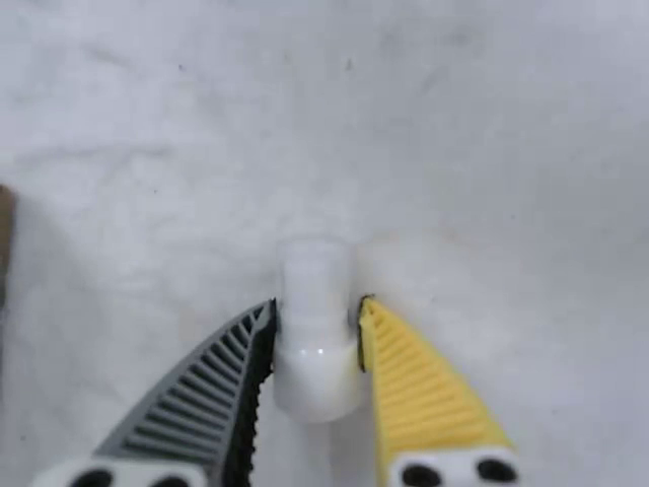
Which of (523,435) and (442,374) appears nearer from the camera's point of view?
(442,374)

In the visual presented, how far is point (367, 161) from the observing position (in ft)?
0.42

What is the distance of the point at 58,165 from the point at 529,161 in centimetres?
13.7

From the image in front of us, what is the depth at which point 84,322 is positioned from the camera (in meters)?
0.15

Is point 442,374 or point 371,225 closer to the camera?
point 442,374

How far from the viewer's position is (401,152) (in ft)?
0.41

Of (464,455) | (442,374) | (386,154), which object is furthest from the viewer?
(386,154)

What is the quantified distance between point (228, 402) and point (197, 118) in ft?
0.26

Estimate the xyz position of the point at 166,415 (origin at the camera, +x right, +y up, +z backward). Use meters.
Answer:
(-0.030, -0.032, -0.087)

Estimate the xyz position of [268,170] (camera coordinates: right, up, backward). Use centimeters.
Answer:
(-1.6, 2.2, -13.2)

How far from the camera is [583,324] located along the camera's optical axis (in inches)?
4.90

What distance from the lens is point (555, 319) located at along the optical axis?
126mm

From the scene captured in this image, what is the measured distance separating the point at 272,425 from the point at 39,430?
0.296 ft

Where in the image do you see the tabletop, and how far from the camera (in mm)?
[456, 122], 120 mm

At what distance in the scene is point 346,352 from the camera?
117mm

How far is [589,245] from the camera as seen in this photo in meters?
0.12

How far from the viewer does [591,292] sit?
0.12m

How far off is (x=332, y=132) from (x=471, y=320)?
0.217 feet
